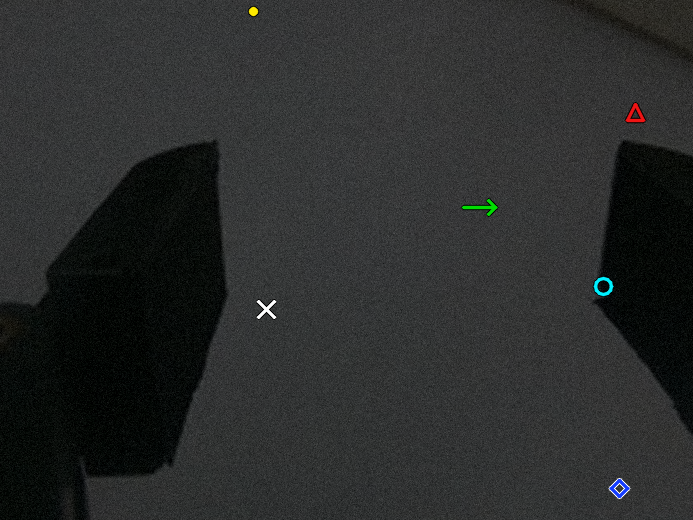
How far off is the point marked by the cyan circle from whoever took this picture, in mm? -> 109
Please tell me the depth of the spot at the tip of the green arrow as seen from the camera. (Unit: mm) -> 282
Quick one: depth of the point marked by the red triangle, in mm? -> 321
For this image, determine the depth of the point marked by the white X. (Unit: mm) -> 249
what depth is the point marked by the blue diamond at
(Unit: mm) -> 215
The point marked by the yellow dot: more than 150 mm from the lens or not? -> yes
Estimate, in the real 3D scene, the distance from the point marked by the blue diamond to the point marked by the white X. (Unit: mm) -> 127
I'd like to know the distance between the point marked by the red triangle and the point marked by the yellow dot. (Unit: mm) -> 194
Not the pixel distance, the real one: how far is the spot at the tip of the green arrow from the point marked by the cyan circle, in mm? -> 176
